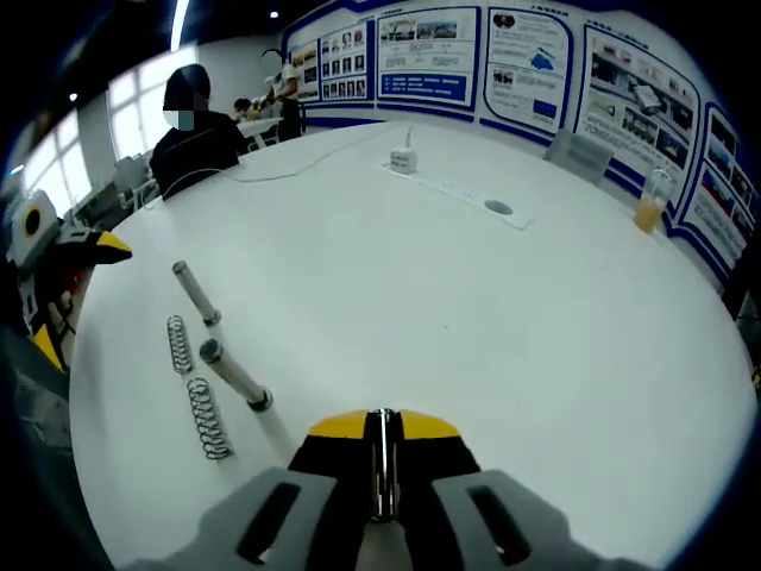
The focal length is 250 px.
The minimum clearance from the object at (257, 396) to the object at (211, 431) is 23 millimetres.
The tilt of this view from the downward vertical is 46 degrees.
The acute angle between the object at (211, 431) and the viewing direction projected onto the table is 37 degrees.
